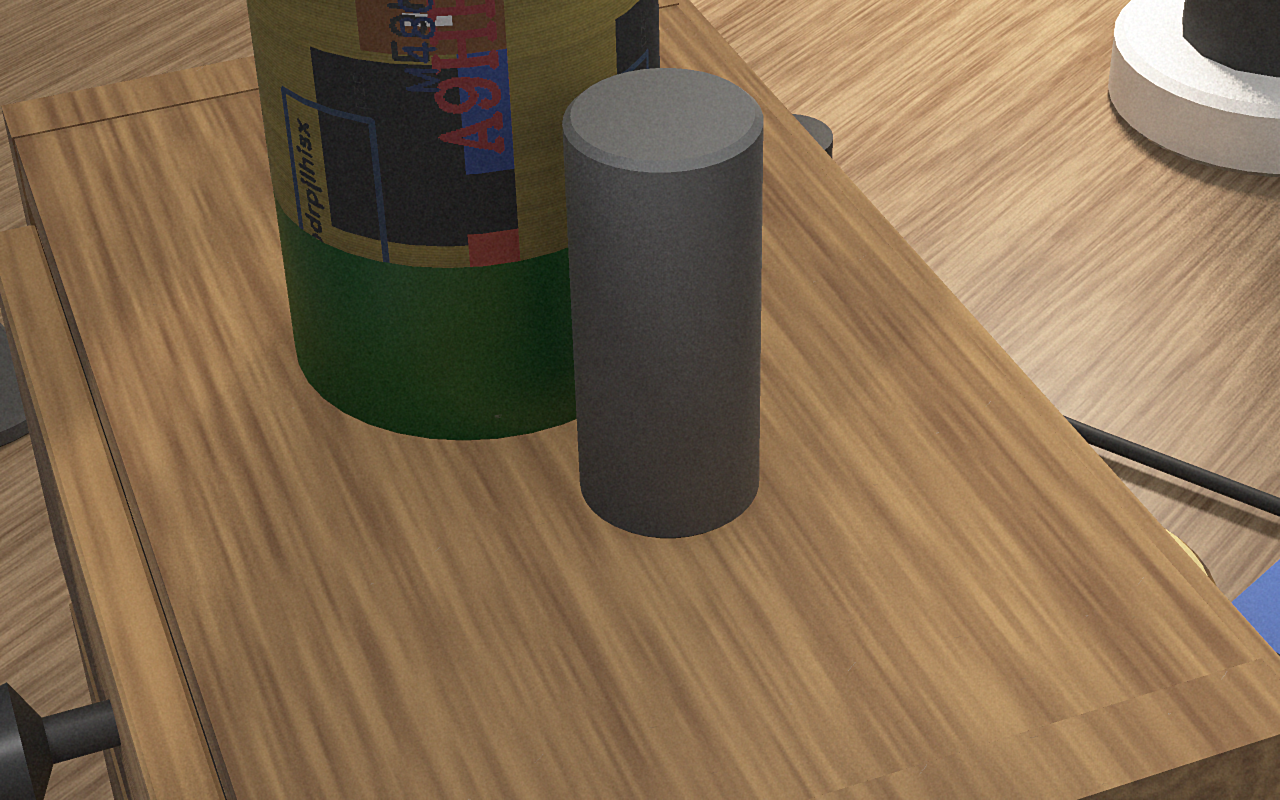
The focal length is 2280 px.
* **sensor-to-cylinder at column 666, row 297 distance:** 38.2 cm
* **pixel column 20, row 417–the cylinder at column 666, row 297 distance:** 52.7 cm
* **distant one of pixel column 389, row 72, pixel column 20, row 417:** Pixel column 20, row 417
